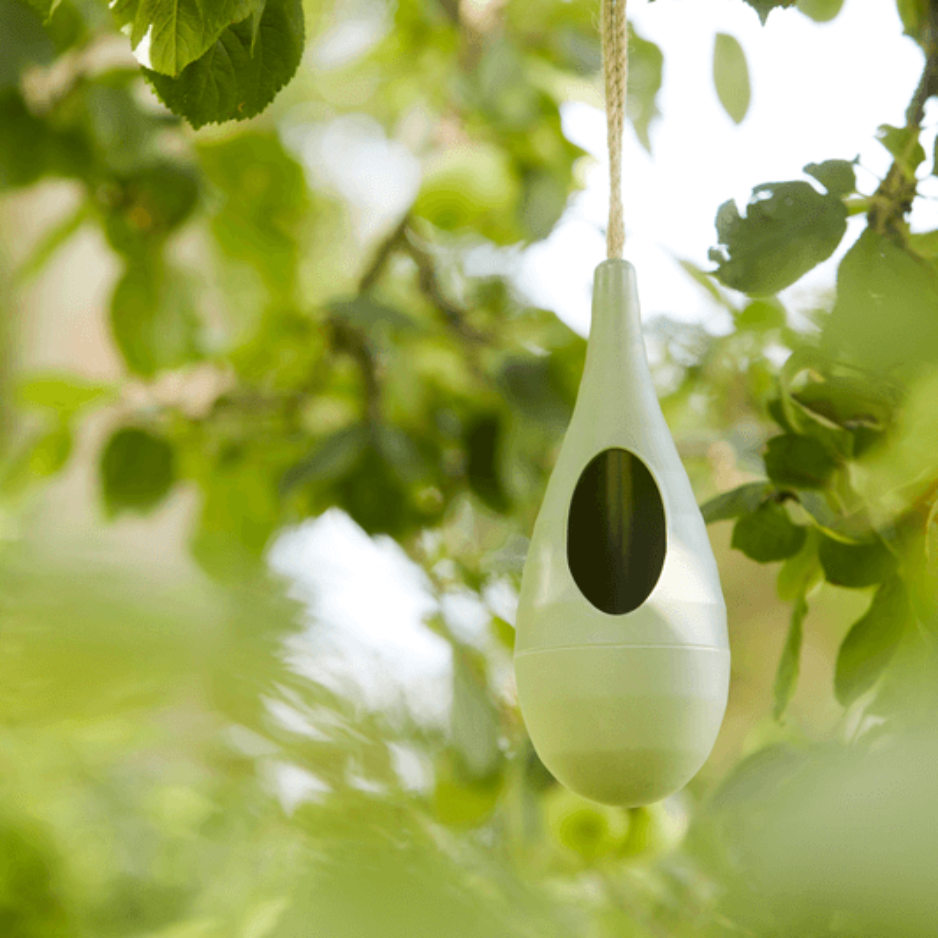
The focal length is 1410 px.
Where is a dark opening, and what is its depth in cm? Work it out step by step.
Position in the image: (616, 532)
Edge pixels: (616, 449), (616, 615)
Apparent size = 615 − 449 = 166 px
Physical size ≈ 8.7 cm
Depth = focal length × physical size ÷ apparent size = 1410 × 8.7 ÷ 166 = 73.9 cm
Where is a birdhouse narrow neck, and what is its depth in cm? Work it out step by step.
Position in the image: (615, 335)
Edge pixels: (615, 259), (615, 395)
Apparent size = 395 − 259 = 136 px
Physical size ≈ 7.2 cm
Depth = focal length × physical size ÷ apparent size = 1410 × 7.2 ÷ 136 = 74.6 cm
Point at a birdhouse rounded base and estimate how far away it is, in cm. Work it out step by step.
Position in the image: (623, 717)
Edge pixels: (525, 717), (722, 715)
Apparent size = √((722 − 525)² + (717 − 715)²) = 197 px
Physical size ≈ 9.8 cm
Depth = focal length × physical size ÷ apparent size = 1410 × 9.8 ÷ 197 = 70.1 cm
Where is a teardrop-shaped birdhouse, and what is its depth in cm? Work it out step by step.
Position in the image: (620, 586)
Edge pixels: (615, 259), (625, 803)
Apparent size = √((625 − 615)² + (803 − 259)²) = 544 px
Physical size ≈ 27.7 cm
Depth = focal length × physical size ÷ apparent size = 1410 × 27.7 ÷ 544 = 71.8 cm
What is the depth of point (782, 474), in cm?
88.0
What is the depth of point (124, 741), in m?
0.573
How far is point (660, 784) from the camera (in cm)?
71.9
